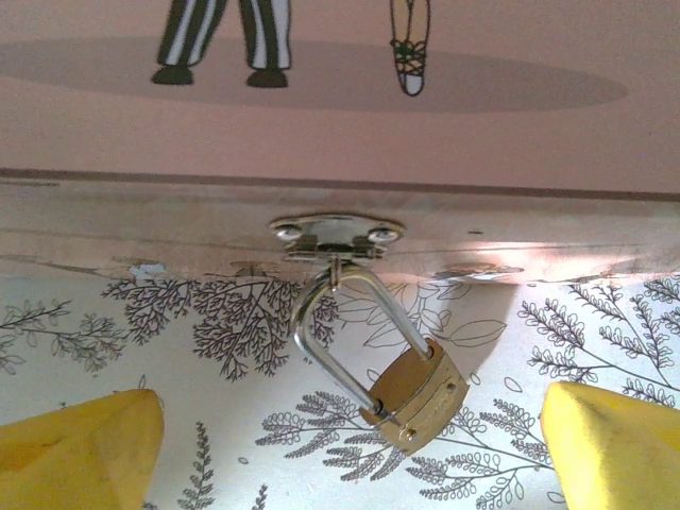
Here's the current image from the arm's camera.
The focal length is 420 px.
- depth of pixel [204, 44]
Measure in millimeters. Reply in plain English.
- Somewhere near 67 mm.
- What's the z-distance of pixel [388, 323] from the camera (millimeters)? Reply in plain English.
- Pixel [388, 323] sits about 143 mm away.
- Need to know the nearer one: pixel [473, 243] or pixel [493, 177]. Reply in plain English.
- Pixel [493, 177], I think.
